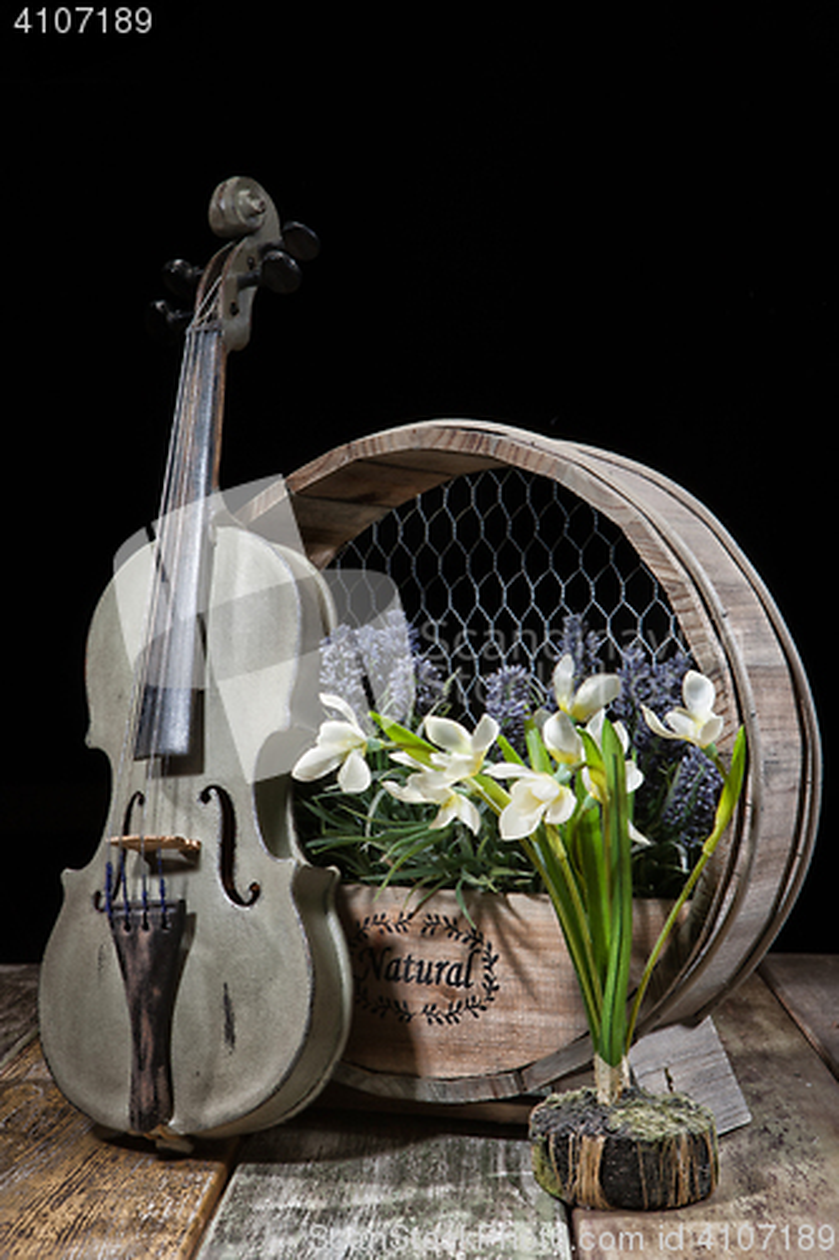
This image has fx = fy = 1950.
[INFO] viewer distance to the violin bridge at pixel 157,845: 113.8 centimeters
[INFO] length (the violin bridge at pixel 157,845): 5.2 centimeters
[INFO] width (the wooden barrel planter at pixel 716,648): 35.5 centimeters
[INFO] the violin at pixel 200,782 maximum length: 57.0 centimeters
